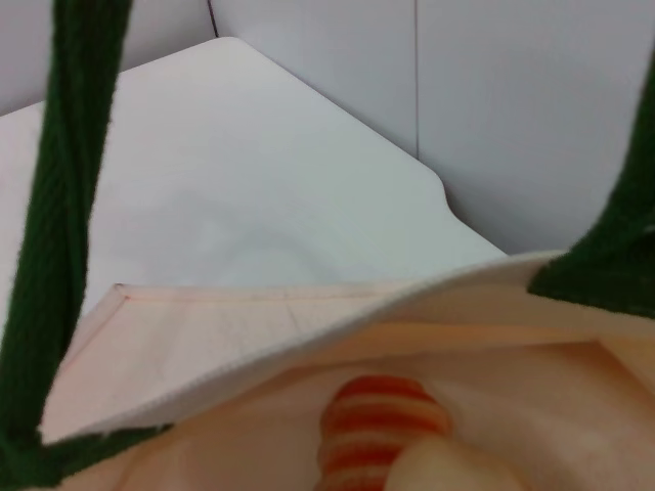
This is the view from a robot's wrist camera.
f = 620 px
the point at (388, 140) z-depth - 21.5 inches
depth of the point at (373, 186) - 19.4 inches
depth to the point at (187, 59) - 28.6 inches
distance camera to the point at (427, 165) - 19.9 inches
